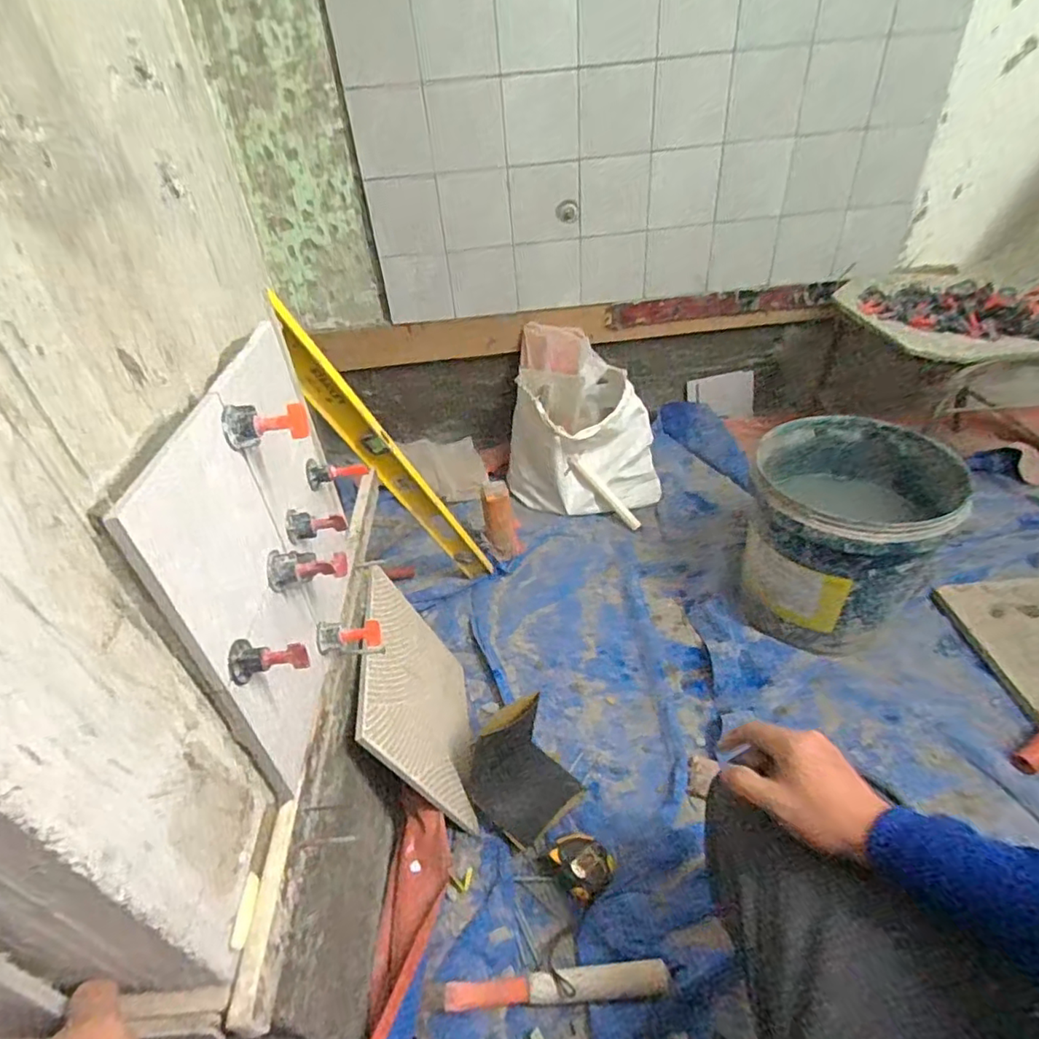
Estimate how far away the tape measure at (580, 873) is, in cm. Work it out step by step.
Endpoints: (557, 840), (605, 888)
Real span ≈ 8.8 cm
Span in pixels = √((605 - 557)² + (888 - 840)²) = 68 px
Focal length ≈ 580 px
Distance = focal length · real span / span in pixels = 580 · 8.8 / 68 = 75.1 cm
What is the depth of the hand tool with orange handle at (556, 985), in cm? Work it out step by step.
Endpoints: (441, 1000), (671, 976)
Real span ≈ 26.5 cm
Span in pixels = √((671 - 441)² + (1000 - 976)²) = 231 px
Distance = focal length · real span / span in pixels = 580 · 26.5 / 231 = 66.5 cm
